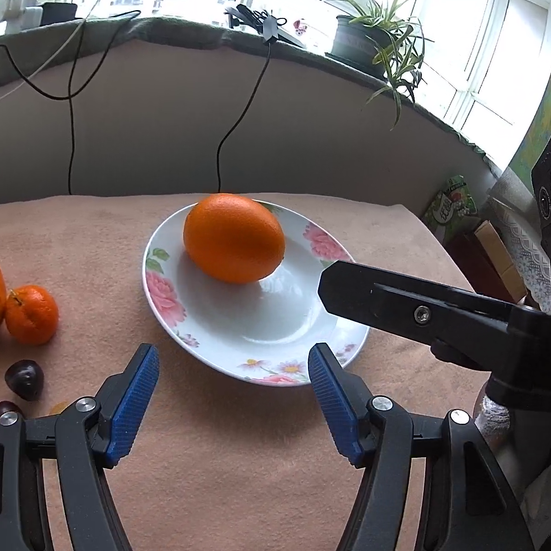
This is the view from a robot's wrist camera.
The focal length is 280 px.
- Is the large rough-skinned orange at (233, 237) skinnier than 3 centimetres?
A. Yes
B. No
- B
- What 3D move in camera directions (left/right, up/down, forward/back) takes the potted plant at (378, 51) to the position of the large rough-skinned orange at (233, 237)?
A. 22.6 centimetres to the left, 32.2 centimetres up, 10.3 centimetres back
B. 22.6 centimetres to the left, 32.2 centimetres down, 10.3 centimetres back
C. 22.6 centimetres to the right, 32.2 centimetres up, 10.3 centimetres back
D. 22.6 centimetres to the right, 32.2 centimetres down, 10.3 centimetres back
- B
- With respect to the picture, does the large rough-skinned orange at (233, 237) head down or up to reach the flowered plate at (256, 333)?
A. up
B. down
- B
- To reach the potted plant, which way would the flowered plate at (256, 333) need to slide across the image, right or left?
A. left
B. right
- B
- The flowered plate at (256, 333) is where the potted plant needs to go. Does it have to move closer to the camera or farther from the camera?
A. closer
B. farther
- A
